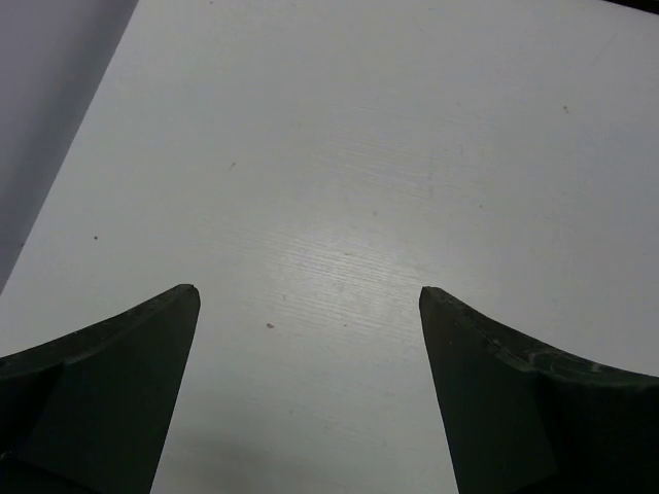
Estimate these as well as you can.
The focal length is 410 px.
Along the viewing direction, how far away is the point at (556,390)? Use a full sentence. The picture puts the point at (556,390) at a depth of 63 millimetres.
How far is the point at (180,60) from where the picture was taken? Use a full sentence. The depth of the point at (180,60) is 447 millimetres.
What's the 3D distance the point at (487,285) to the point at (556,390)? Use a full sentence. A straight line from the point at (487,285) to the point at (556,390) would be 363 millimetres long.
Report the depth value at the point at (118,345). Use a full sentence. The range from the camera to the point at (118,345) is 95 millimetres.
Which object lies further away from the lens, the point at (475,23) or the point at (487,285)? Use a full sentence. Checking the point at (475,23) against the point at (487,285), the farther from the camera turns out to be the point at (475,23).
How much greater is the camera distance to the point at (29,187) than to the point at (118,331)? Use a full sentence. Along the optical axis, the point at (29,187) is offset behind the point at (118,331) by 312 millimetres.
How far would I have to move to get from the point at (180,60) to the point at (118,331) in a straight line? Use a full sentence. Measured in 3D, the distance from the point at (180,60) to the point at (118,331) is 433 millimetres.
